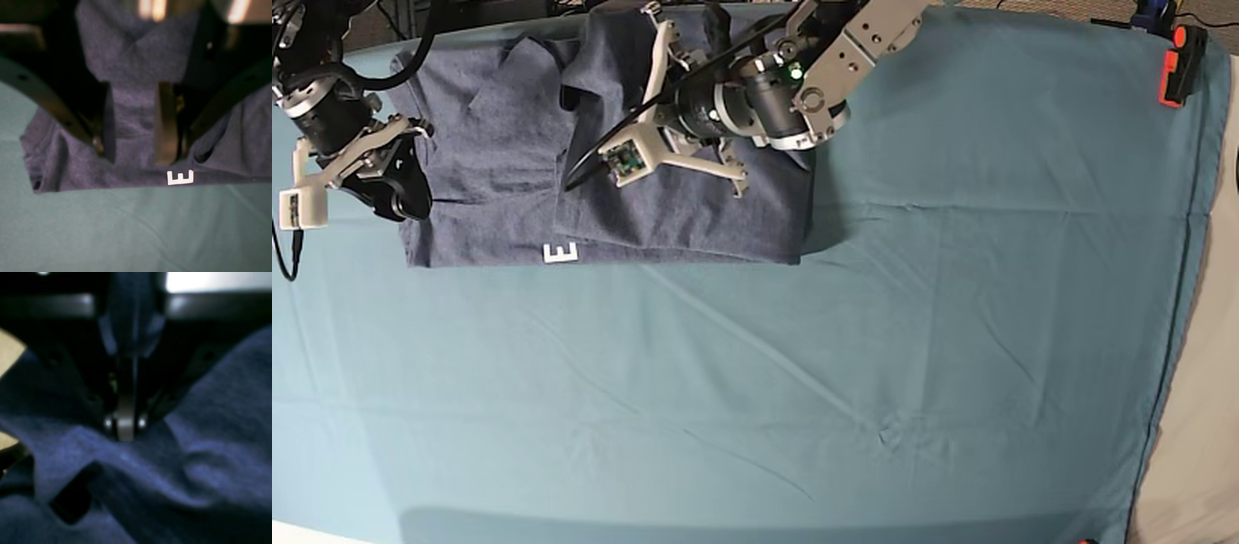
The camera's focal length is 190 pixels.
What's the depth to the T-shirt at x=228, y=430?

14.5 cm.

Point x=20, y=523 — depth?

15.4 cm.

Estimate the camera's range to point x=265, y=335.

14.3 cm.

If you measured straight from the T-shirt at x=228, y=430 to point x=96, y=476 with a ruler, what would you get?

10.2 cm.

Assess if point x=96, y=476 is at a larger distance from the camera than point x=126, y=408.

Yes.

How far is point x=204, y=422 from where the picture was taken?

14.7 cm.

